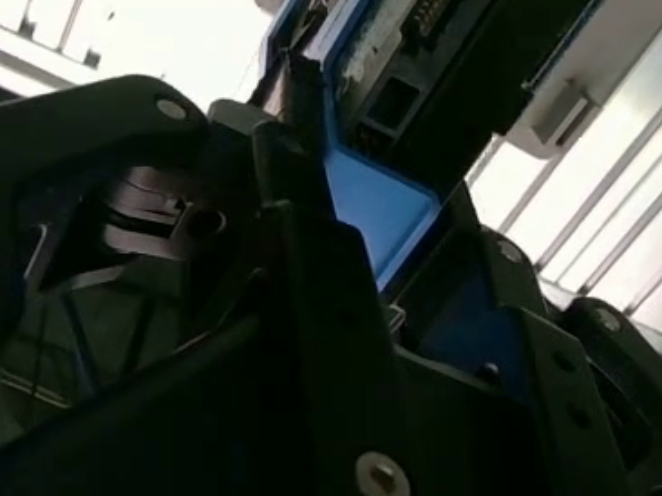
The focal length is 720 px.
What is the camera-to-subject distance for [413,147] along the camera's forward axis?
126mm

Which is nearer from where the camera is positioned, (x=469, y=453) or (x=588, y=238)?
(x=469, y=453)

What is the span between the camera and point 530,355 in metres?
0.096

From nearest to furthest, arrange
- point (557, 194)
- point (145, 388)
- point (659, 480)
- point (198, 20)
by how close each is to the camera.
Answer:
point (145, 388)
point (659, 480)
point (198, 20)
point (557, 194)

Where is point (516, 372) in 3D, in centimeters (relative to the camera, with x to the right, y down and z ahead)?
(2.4, 1.6, 9.6)

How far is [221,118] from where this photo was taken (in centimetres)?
11.6

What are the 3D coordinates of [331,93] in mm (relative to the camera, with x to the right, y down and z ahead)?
(0, -31, 142)

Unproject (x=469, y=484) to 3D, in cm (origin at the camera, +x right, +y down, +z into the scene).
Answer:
(1.5, 2.5, 8.0)

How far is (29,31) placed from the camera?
0.403 m

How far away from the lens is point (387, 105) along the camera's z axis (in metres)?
0.125

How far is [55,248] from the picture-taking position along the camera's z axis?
97 millimetres

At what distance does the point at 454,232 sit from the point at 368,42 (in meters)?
0.040

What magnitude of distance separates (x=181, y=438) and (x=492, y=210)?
423mm

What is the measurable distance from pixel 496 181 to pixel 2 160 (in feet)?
1.333

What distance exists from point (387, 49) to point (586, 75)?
329mm

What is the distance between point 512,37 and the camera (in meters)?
0.116

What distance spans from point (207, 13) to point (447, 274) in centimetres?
31.6

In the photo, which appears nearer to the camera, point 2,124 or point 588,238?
point 2,124

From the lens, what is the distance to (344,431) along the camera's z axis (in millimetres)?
69

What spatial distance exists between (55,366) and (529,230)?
1342 mm

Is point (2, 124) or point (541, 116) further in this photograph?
point (541, 116)

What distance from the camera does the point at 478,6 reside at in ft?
0.380

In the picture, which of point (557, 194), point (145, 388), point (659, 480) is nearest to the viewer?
point (145, 388)
